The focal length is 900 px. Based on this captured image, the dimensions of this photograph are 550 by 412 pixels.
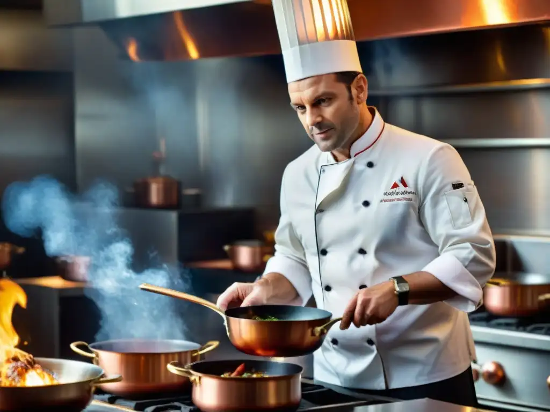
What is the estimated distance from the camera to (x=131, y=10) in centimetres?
418

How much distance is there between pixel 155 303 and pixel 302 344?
2.58m

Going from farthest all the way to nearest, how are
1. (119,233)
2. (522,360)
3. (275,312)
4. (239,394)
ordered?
(119,233)
(522,360)
(275,312)
(239,394)

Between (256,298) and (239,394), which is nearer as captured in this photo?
(239,394)

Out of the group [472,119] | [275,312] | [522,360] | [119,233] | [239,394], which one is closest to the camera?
[239,394]

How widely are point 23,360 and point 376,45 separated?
2.74 metres

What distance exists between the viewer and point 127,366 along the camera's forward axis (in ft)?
6.74

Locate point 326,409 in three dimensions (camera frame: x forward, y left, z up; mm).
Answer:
(1901, -110, -433)

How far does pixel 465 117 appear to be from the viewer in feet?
13.3

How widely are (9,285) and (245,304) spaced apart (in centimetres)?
217

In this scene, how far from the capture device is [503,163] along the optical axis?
3930 millimetres

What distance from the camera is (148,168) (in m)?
5.27

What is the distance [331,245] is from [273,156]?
246cm

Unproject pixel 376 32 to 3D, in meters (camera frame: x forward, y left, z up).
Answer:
(3.54, -0.40, 0.69)

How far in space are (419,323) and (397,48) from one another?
7.00 ft

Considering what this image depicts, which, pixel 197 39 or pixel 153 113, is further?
pixel 153 113

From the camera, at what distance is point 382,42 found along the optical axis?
4.23 meters

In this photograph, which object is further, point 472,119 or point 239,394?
point 472,119

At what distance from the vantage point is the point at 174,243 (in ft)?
15.0

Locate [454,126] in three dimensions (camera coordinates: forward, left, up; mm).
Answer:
(4086, -817, 364)

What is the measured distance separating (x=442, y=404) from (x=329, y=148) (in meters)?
0.72

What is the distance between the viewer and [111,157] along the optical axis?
5.14m

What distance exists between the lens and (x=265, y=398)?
5.83 ft
